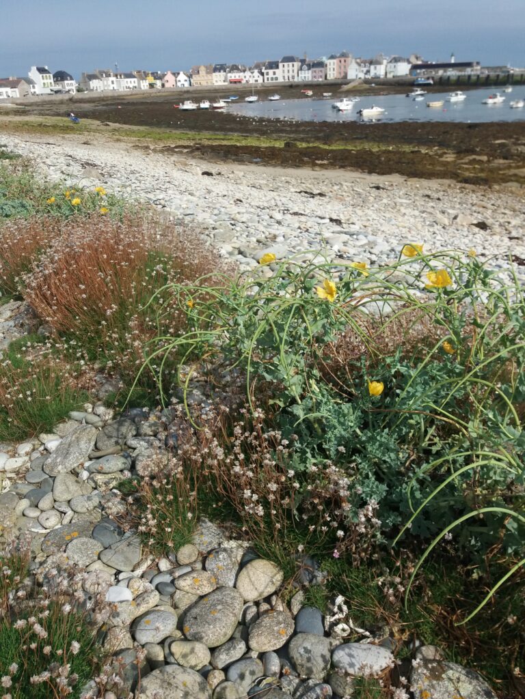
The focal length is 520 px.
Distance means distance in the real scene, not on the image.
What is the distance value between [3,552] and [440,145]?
1121 inches

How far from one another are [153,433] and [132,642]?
4.68ft

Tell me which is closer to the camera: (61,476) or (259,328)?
(259,328)

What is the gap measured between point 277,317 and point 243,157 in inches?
871

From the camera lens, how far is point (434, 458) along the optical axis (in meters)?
2.42

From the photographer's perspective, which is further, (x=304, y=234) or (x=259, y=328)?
(x=304, y=234)

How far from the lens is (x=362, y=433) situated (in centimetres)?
249

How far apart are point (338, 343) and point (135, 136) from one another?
107 ft

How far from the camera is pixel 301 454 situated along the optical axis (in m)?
2.55

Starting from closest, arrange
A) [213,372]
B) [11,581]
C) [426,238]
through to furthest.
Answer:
1. [11,581]
2. [213,372]
3. [426,238]

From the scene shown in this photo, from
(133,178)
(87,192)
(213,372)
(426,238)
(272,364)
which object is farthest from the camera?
(133,178)

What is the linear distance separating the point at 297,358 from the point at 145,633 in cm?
138

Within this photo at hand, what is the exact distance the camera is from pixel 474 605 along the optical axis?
6.77ft

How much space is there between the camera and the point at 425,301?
423cm

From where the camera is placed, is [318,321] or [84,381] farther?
[84,381]

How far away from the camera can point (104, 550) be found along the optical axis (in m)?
2.56

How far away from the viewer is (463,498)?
202cm

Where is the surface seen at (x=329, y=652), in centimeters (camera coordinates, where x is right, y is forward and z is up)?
(27, 209, -122)

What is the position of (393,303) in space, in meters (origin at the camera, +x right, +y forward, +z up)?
(1.34, 5.31, 0.47)

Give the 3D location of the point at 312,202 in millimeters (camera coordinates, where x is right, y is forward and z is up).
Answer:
(1228, 12648, 3601)

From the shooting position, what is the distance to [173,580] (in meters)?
2.44

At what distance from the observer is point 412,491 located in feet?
7.36

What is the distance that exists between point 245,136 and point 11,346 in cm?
3262
